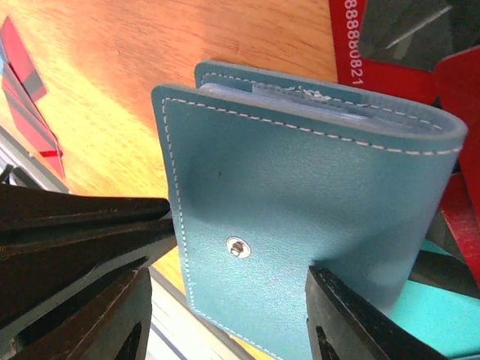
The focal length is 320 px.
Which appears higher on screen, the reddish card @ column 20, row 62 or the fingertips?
The reddish card @ column 20, row 62 is higher in the frame.

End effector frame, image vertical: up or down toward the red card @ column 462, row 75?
The answer is up.

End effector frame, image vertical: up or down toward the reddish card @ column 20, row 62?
The answer is up.

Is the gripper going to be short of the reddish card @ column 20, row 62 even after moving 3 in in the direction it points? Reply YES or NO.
YES

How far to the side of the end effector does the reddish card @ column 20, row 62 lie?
6 in left or so.

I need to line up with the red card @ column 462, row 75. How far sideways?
Estimate: 2 in right.

